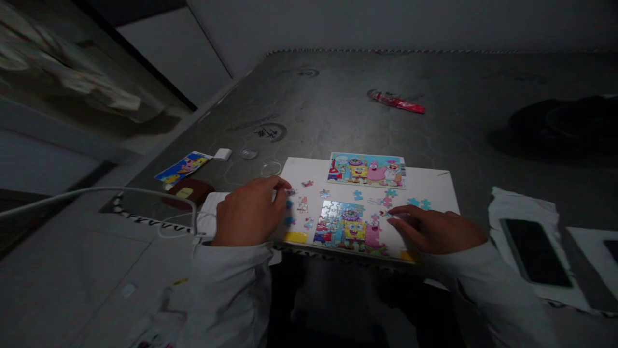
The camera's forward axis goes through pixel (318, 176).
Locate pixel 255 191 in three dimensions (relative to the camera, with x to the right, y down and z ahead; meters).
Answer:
(-0.081, 0.025, 0.192)

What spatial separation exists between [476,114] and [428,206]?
2.070 ft

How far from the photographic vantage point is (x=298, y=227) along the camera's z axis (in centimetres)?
26.6

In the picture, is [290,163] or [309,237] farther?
[290,163]

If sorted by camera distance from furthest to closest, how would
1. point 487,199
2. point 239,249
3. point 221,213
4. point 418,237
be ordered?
point 487,199 > point 418,237 > point 221,213 > point 239,249

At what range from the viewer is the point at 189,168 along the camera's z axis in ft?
1.64

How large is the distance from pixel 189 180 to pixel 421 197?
632mm

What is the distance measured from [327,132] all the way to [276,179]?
0.42 metres

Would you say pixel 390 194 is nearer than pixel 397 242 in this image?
No

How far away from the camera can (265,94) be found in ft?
2.39

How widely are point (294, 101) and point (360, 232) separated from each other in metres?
0.75

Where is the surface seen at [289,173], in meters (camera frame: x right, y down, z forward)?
(-0.063, -0.008, 0.323)

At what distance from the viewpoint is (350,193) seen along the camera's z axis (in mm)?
291

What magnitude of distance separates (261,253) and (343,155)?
27.4 centimetres

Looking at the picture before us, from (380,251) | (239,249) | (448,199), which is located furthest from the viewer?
(448,199)

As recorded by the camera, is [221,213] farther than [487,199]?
No

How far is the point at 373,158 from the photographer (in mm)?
329

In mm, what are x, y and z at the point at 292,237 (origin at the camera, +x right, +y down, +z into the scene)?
(-46, 140, 259)

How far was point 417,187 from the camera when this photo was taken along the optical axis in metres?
0.29

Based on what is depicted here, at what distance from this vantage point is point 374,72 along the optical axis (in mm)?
803

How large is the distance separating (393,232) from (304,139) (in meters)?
0.46

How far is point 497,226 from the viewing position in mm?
359

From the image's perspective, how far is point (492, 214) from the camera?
37.3 centimetres
